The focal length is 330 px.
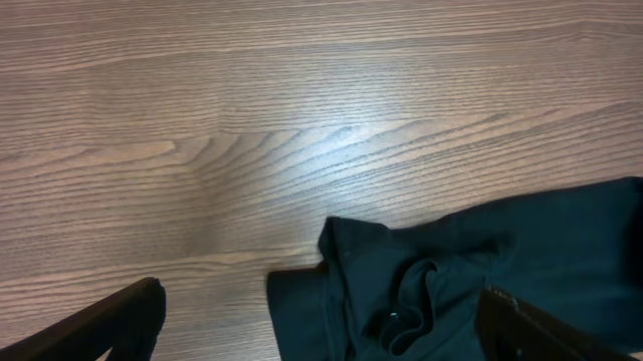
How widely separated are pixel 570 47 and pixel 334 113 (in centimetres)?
30.0

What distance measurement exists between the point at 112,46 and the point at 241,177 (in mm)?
187

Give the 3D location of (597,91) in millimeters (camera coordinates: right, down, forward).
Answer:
(334, -110, 393)

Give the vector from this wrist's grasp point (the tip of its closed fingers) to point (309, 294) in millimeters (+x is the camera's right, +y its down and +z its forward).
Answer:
(-12, 84, 244)

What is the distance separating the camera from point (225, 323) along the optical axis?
0.34 meters

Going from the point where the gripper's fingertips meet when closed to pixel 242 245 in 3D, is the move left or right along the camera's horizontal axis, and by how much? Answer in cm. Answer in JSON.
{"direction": "left", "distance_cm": 8.4}

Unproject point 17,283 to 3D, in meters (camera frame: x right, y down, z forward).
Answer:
(-0.303, 0.101, 0.321)

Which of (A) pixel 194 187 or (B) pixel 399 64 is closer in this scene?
(A) pixel 194 187

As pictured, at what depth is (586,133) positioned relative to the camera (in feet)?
1.29

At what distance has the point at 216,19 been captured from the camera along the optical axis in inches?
13.45

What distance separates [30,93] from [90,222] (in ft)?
0.46

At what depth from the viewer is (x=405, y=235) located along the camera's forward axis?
358 millimetres

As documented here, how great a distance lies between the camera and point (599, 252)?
1.222 ft

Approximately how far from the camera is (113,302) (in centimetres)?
7.5

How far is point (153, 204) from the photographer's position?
0.34 metres

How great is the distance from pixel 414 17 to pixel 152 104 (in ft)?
0.99

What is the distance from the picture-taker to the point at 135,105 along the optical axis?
33.3 cm

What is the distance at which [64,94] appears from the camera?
325 mm

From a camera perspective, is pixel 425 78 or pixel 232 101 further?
pixel 425 78

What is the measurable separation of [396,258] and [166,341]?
0.25 meters

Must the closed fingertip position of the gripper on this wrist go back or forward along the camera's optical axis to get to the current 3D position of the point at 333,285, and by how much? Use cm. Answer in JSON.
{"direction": "forward", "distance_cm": 24.0}

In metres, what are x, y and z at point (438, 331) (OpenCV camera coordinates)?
(0.122, 0.158, 0.342)

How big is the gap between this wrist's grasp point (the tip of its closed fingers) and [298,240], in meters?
0.26

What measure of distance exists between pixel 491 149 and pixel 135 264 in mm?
411
